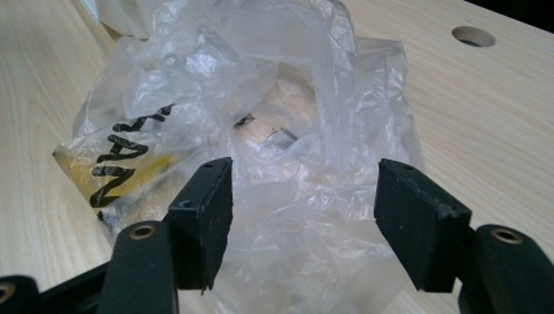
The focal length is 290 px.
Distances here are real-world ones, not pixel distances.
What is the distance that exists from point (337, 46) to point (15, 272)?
0.26m

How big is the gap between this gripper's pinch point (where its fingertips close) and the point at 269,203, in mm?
81

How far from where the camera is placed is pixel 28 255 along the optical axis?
177mm

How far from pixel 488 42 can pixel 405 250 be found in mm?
382

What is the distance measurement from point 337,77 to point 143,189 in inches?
5.95

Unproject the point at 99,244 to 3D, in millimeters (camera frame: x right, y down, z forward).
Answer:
(-114, 56, 181)

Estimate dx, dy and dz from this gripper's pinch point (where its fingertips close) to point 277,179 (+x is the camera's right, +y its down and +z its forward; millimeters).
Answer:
(-8, 10, 90)

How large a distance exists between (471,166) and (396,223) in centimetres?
17.9

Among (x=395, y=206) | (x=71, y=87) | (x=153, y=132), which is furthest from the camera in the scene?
(x=71, y=87)

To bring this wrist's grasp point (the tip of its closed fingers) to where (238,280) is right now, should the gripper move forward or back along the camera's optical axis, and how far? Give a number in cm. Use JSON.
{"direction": "forward", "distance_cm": 5.0}

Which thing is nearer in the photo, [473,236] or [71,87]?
[473,236]

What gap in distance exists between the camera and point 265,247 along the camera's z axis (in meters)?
0.17

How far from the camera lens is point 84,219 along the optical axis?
0.19m

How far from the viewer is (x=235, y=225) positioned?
0.18 metres

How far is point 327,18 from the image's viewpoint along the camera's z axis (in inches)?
8.19

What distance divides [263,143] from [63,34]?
303mm

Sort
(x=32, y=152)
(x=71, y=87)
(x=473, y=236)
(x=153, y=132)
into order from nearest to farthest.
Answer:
(x=473, y=236) < (x=153, y=132) < (x=32, y=152) < (x=71, y=87)

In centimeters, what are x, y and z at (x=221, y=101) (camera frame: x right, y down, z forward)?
(-4.3, -4.3, 22.0)

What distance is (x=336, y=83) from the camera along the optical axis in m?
0.21

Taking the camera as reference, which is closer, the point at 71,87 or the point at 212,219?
the point at 212,219

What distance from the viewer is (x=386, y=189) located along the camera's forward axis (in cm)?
9.2

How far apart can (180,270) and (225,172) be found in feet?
0.11

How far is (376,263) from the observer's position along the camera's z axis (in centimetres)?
17.0

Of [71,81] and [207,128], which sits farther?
[71,81]

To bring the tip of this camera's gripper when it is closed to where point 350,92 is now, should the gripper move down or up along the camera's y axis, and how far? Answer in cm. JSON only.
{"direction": "up", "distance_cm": 5.4}

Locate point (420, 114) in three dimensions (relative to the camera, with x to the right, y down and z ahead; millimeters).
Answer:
(130, -39, 257)

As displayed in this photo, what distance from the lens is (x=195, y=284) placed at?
0.246ft
